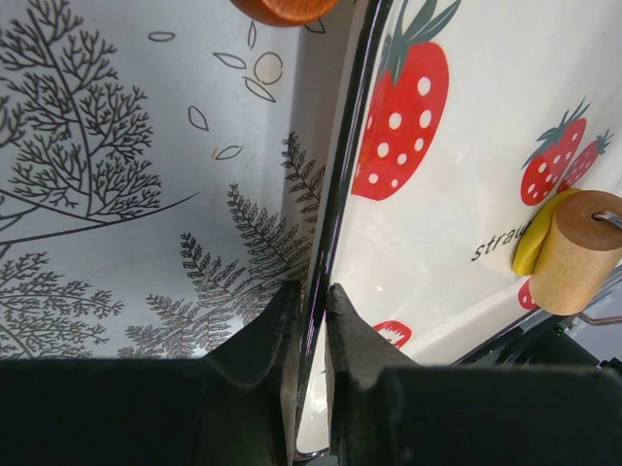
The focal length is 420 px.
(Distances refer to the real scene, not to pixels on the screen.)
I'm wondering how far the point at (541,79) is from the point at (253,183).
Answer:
The 3D distance between the point at (253,183) and the point at (541,79) comes to 4.8 inches.
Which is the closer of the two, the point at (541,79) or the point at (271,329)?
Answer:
Between the point at (541,79) and the point at (271,329), the one closer to the camera is the point at (271,329).
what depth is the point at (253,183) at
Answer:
The point at (253,183) has a depth from the camera of 4.4 inches.
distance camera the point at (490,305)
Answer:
As far as I can tell, the point at (490,305) is 12.2 inches from the camera.
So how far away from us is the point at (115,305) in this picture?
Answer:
The point at (115,305) is at a depth of 4.3 inches.
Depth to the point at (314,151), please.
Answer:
The point at (314,151) sits 4.6 inches from the camera.
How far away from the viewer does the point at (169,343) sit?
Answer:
The estimated depth of the point at (169,343) from the camera is 5.1 inches.
